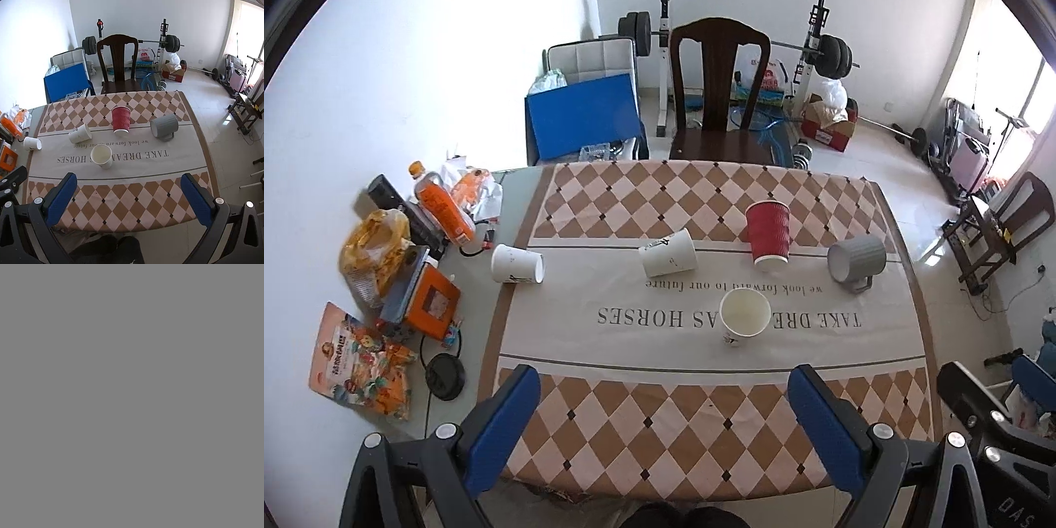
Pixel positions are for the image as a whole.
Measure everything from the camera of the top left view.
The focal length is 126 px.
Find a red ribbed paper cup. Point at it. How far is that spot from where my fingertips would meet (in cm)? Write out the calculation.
Where the fingertips would meet: pixel (129, 172), depth ≈ 12.9 cm
Red ribbed paper cup: pixel (120, 121), depth ≈ 52.3 cm
Ahead = object depth − fingertip depth = 52.3 − 12.9 = 39.4 cm
Right of the fingertips ≈ -3.2 cm
Down from the fingertips ≈ -10.7 cm
Straight-line distance = √(ahead² + right² + down²) = √(39.4² + (-3.2)² + (-10.7)²) = 41.0 cm
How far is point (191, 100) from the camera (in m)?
1.737
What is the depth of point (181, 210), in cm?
38.8
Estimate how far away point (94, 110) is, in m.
0.652
